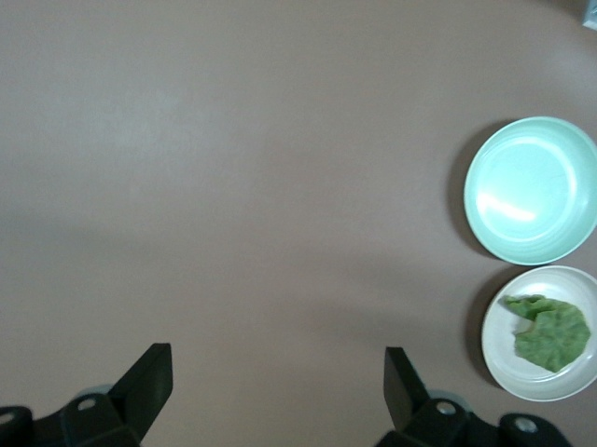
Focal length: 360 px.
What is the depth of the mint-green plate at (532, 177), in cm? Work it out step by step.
Physical size ≈ 19.8 cm
Edge pixels: (530, 117), (530, 264)
Size in pixels = 264 − 117 = 147 px
Distance from the camera = focal length × physical size / size in pixels = 360 × 19.8 / 147 = 48.5 cm
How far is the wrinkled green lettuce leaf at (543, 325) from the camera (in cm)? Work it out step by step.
Physical size ≈ 9.5 cm
Edge pixels: (528, 360), (555, 299)
Size in pixels = √((555 − 528)² + (360 − 299)²) = 67 px
Distance from the camera = focal length × physical size / size in pixels = 360 × 9.5 / 67 = 51.0 cm
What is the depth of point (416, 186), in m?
0.496
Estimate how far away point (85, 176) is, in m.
0.464
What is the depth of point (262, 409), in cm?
51.0
